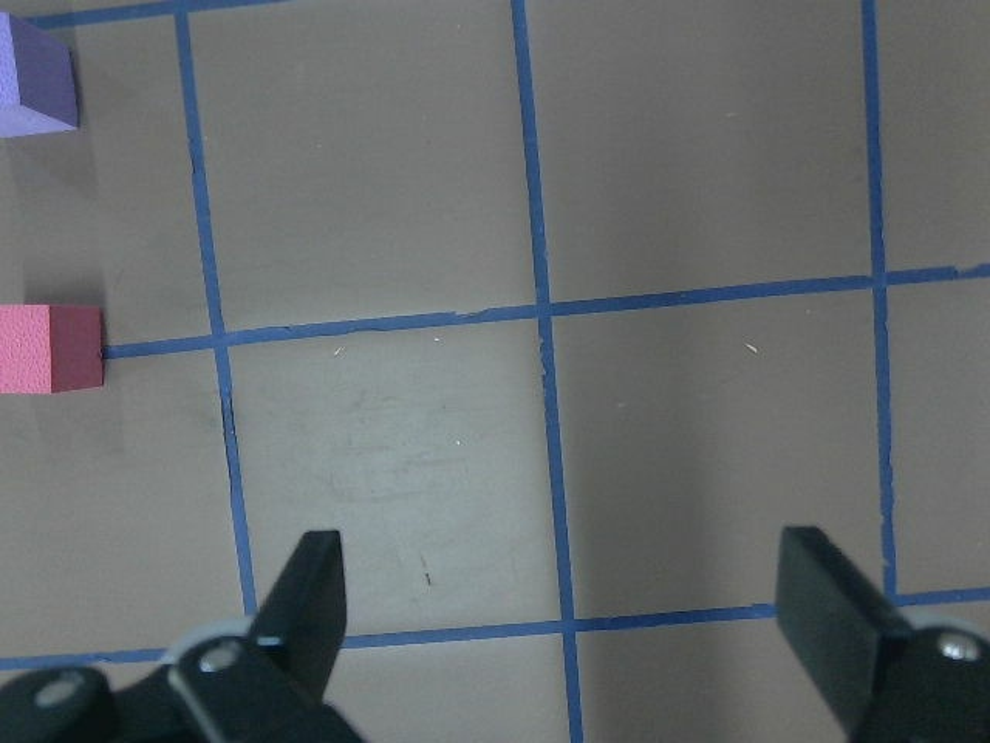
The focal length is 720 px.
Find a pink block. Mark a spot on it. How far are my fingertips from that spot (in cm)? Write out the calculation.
Where the fingertips would meet: at (559, 544), depth ~ 15.9 cm
Pink block: at (48, 350), depth ~ 47.5 cm
Forward = object depth - fingertip depth = 47.5 - 15.9 = 31.6 cm
Right of the fingertips ~ -31.4 cm
Down from the fingertips ~ -5.1 cm
Distance = sqrt(forward**2 + right**2 + down**2) = sqrt(31.6**2 + (-31.4)**2 + (-5.1)**2) = 44.8 cm
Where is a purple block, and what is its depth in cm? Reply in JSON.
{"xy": [33, 76], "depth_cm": 47.4}
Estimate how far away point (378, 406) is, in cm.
53.2
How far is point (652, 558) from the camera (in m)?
0.537
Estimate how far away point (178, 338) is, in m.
0.532
